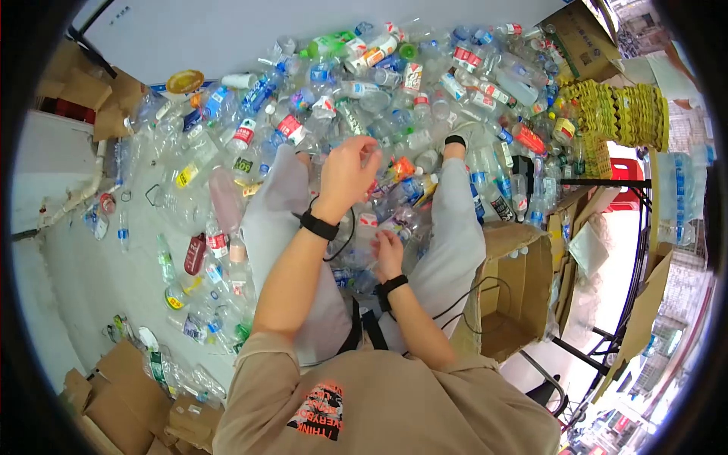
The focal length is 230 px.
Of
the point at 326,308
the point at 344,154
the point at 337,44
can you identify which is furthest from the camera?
the point at 337,44

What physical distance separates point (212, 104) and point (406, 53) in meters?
0.736

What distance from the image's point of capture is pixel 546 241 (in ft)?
2.224

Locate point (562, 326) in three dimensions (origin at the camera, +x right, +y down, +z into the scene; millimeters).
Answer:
(1283, 704, 1004)

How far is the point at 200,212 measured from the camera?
73.0cm

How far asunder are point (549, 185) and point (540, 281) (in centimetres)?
50.1

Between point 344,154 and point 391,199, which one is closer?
point 344,154

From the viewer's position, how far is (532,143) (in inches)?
34.15

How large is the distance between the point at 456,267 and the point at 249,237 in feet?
1.572

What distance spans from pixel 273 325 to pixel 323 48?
2.489 feet

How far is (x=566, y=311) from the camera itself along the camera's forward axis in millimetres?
963

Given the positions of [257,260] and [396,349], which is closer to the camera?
[257,260]

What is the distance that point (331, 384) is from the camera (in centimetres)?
27.4

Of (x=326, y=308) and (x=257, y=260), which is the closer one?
(x=257, y=260)

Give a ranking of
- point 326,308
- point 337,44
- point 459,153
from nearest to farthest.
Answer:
1. point 326,308
2. point 337,44
3. point 459,153

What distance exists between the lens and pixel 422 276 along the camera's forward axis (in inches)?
21.81

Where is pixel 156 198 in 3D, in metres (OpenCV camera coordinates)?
(-0.875, -0.089, 0.665)

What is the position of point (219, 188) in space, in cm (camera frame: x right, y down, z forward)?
(-55.1, -11.4, 73.3)

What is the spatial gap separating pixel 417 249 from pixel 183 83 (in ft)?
3.792

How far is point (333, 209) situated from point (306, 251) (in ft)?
0.244

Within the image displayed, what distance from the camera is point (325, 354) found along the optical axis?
41.7 cm

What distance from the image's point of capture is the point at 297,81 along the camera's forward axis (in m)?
0.669

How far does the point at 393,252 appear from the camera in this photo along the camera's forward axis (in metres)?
0.530
